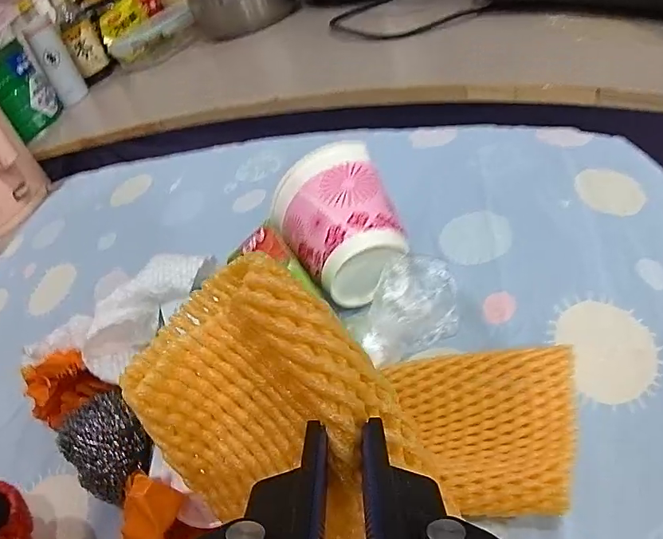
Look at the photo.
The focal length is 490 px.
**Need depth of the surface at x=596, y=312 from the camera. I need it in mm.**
242mm

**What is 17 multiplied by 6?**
102

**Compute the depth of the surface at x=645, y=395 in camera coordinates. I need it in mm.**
203mm

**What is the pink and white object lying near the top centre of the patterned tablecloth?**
A paper cup

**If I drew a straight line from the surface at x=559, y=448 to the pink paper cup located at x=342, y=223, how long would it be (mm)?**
162mm

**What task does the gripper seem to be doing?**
Picking up litter from a table

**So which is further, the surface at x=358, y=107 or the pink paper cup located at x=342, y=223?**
The surface at x=358, y=107

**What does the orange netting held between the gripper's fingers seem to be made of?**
It seems to be made of soft plastic foam.

